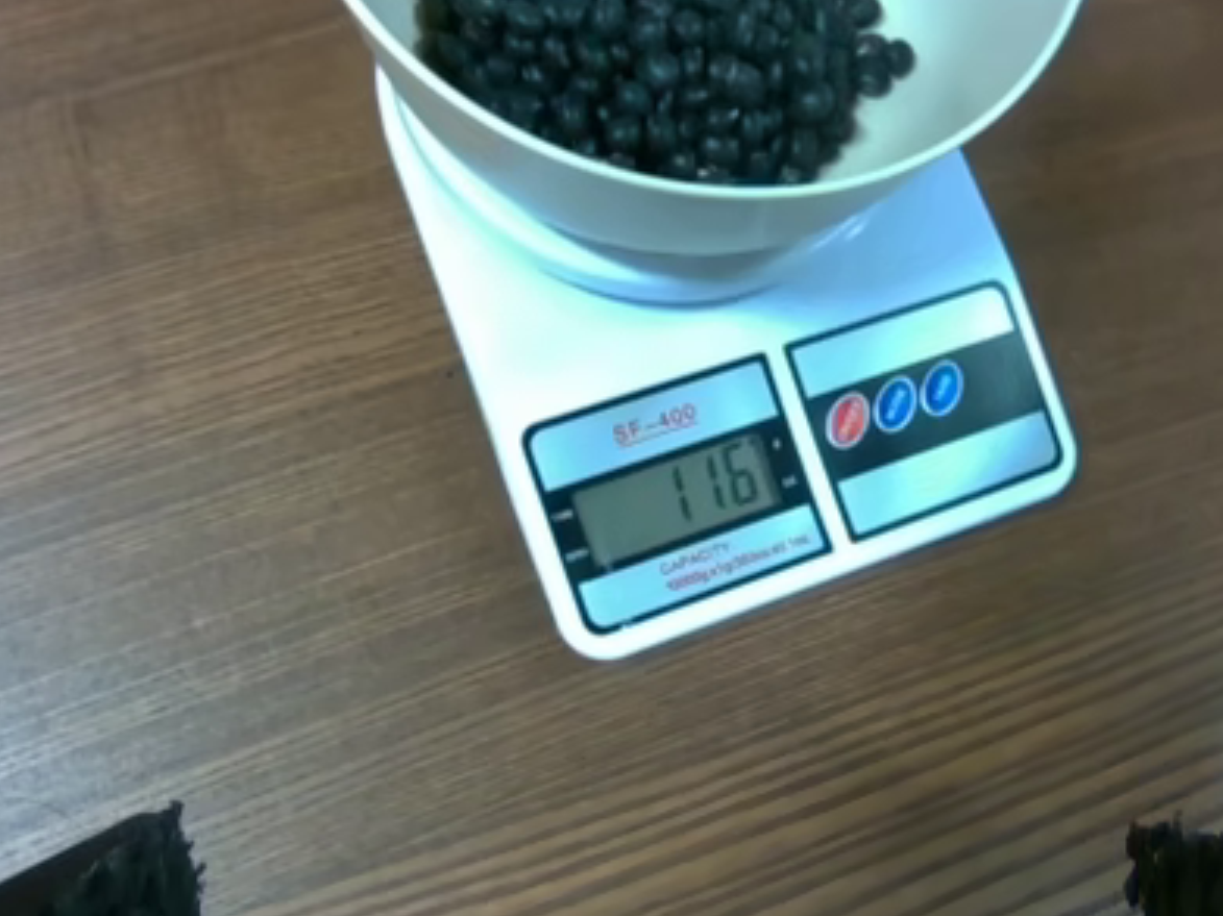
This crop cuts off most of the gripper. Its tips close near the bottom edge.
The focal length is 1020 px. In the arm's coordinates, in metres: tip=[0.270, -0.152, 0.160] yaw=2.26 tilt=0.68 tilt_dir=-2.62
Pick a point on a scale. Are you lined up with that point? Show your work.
Scale: at (774, 417)
Where the gripper would land, going straight down: (597, 789)
Error right in the image ≈ 0.042 m
Error up in the image ≈ 0.096 m
Image right, in the arm's axes = (cos(yaw), sin(yaw)) = (cos(2.26), sin(2.26)) = (-0.636, 0.772)
Image up, in the arm's axes = (-sin(yaw), cos(yaw)) = (-0.772, -0.636)
Move = error right × image right + error up × image up = 0.042 × (-0.636, 0.772) + 0.096 × (-0.772, -0.636) = (-0.101, -0.029) m
Goal = tip + move = (0.270, -0.152) + (-0.101, -0.029) = (0.169, -0.181) m
Distance to move = √((-0.101)² + (-0.029)²) = 0.105 m
Lined up (within 0.02 m)? 0.105 ≥ 0.02, so no
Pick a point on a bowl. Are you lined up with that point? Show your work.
Bowl: at (983, 4)
Where the gripper would land, going straight down: (597, 789)
Error right in the image ≈ 0.082 m
Error up in the image ≈ 0.185 m
Image right, in the arm's axes = (cos(yaw), sin(yaw)) = (cos(2.26), sin(2.26)) = (-0.636, 0.772)
Image up, in the arm's axes = (-sin(yaw), cos(yaw)) = (-0.772, -0.636)
Move = error right × image right + error up × image up = 0.082 × (-0.636, 0.772) + 0.185 × (-0.772, -0.636) = (-0.195, -0.054) m
Goal = tip + move = (0.270, -0.152) + (-0.195, -0.054) = (0.075, -0.206) m
Distance to move = √((-0.195)² + (-0.054)²) = 0.202 m
Lined up (within 0.02 m)? 0.202 ≥ 0.02, so no
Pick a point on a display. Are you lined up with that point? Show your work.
Display: at (699, 489)
Where the gripper would land, going straight down: (597, 789)
Error right in the image ≈ 0.022 m
Error up in the image ≈ 0.076 m
Image right, in the arm's axes = (cos(yaw), sin(yaw)) = (cos(2.26), sin(2.26)) = (-0.636, 0.772)
Image up, in the arm's axes = (-sin(yaw), cos(yaw)) = (-0.772, -0.636)
Move = error right × image right + error up × image up = 0.022 × (-0.636, 0.772) + 0.076 × (-0.772, -0.636) = (-0.073, -0.031) m
Goal = tip + move = (0.270, -0.152) + (-0.073, -0.031) = (0.197, -0.183) m
Distance to move = √((-0.073)² + (-0.031)²) = 0.079 m
Lined up (within 0.02 m)? 0.079 ≥ 0.02, so no
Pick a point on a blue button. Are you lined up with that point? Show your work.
Blue button: at (943, 379)
Where the gripper would land, going straight down: (597, 789)
Error right in the image ≈ 0.089 m
Error up in the image ≈ 0.109 m
Image right, in the arm's axes = (cos(yaw), sin(yaw)) = (cos(2.26), sin(2.26)) = (-0.636, 0.772)
Image up, in the arm's axes = (-sin(yaw), cos(yaw)) = (-0.772, -0.636)
Move = error right × image right + error up × image up = 0.089 × (-0.636, 0.772) + 0.109 × (-0.772, -0.636) = (-0.141, -0.001) m
Goal = tip + move = (0.270, -0.152) + (-0.141, -0.001) = (0.129, -0.153) m
Distance to move = √((-0.141)² + (-0.001)²) = 0.141 m
Lined up (within 0.02 m)? 0.141 ≥ 0.02, so no
